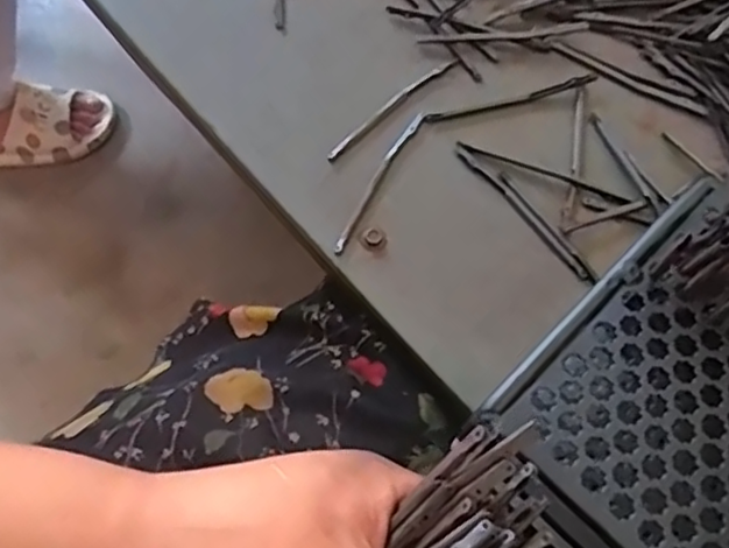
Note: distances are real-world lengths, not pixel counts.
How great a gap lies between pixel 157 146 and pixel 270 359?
69.1cm

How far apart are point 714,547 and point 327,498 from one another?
0.418 feet

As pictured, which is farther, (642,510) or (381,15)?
(381,15)

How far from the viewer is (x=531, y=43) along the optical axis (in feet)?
1.411

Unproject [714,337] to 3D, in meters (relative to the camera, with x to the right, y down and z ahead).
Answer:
(0.128, 0.023, 0.271)

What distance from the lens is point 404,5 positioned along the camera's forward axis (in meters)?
0.445

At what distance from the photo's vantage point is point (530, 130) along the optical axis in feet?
1.341

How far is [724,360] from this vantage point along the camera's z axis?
0.268 metres

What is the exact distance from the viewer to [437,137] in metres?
0.408

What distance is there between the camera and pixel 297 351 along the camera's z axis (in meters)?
0.398

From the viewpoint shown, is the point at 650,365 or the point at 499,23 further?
the point at 499,23

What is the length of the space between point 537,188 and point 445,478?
211 millimetres

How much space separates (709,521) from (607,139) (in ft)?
0.738

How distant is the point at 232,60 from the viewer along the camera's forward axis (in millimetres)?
429

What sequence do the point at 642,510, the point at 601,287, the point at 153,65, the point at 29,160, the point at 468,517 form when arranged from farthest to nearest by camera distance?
the point at 29,160, the point at 153,65, the point at 601,287, the point at 642,510, the point at 468,517

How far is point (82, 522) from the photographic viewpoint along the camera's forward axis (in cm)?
21.3

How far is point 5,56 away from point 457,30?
2.215 ft

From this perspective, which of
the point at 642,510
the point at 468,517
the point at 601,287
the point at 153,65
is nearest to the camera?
the point at 468,517

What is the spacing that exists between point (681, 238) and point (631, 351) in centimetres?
5.5

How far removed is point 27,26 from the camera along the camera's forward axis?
1.103 m

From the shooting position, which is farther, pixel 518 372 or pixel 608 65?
pixel 608 65

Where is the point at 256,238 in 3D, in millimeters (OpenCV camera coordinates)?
(-149, -49, 1026)

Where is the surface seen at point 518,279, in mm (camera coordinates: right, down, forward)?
(80, 3, 383)
